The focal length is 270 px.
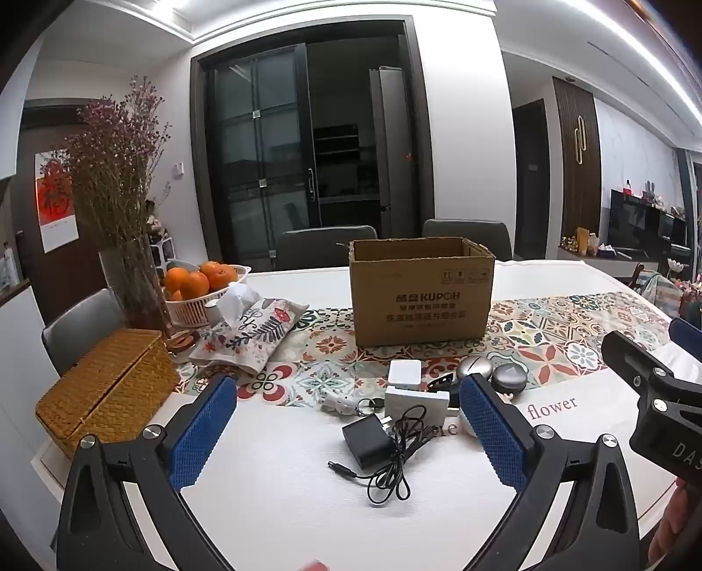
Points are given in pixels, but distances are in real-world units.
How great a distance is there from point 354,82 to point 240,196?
49.02 inches

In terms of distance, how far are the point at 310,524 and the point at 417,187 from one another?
1.767 meters

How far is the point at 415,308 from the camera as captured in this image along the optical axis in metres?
0.409

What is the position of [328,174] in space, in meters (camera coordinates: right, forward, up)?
(-0.178, 2.268, 1.131)

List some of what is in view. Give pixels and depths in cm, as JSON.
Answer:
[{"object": "glossy white plastic charger", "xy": [405, 374], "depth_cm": 34.6}, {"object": "matt black adapter", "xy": [366, 440], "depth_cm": 25.1}]

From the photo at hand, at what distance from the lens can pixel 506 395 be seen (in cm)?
29.1

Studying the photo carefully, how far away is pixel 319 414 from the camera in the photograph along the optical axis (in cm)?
32.2

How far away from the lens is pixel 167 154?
1.418 meters

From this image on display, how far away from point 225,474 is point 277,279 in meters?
0.636

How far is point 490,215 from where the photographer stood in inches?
58.84

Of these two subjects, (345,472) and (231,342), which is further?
(231,342)

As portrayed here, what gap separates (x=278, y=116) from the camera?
4.656ft

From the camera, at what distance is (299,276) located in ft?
2.664

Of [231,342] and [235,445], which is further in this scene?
[231,342]

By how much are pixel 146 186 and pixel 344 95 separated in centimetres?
189.0

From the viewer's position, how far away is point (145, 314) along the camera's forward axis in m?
0.428

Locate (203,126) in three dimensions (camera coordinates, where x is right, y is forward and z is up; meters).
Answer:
(-1.010, 1.406, 1.207)

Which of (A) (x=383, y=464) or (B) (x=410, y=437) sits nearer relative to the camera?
(A) (x=383, y=464)
